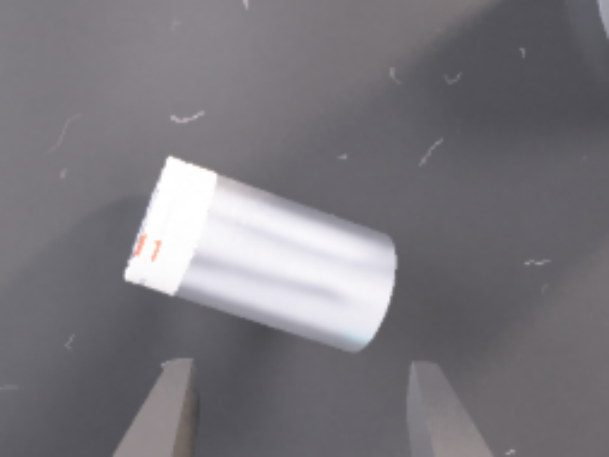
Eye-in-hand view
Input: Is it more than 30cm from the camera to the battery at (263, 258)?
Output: No.
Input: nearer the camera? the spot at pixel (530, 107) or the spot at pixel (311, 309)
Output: The spot at pixel (311, 309), by the look of it.
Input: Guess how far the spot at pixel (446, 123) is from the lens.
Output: Looks like 16.0cm.
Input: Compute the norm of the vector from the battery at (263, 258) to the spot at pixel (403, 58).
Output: Somewhere around 6.6cm.
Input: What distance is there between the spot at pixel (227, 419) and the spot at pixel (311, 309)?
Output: Around 3.9cm.
